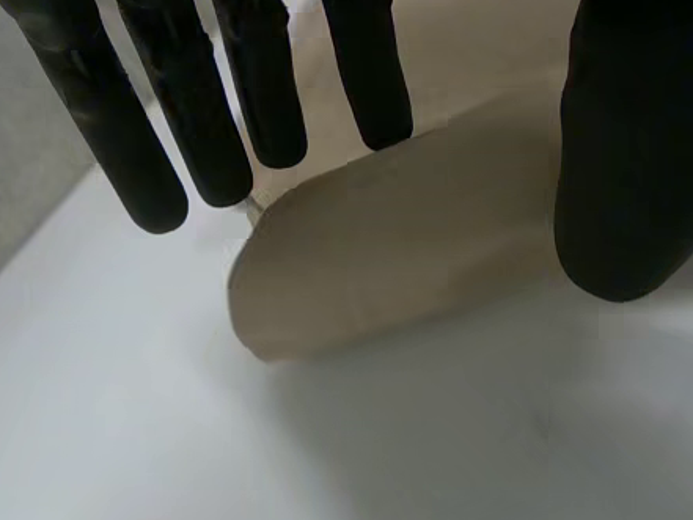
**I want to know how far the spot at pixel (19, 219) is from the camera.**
53.5 cm.

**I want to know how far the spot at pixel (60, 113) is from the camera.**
54.1 cm.

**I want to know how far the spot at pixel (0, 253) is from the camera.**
53.1 cm.

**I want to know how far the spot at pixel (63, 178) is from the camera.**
55.1 cm.

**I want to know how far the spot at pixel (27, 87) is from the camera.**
52.3 cm.

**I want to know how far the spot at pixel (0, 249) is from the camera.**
53.0 cm.

